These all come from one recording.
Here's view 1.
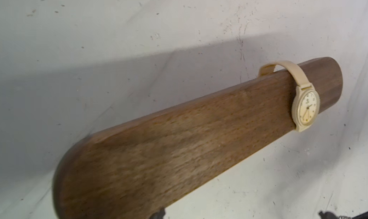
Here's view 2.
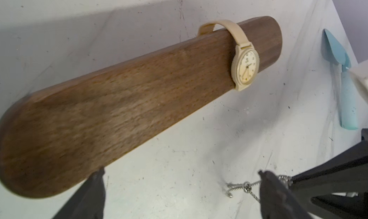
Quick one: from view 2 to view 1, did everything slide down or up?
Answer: Down
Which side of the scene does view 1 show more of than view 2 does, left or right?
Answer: Left
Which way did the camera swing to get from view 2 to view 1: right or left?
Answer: Left
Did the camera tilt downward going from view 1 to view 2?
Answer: Yes
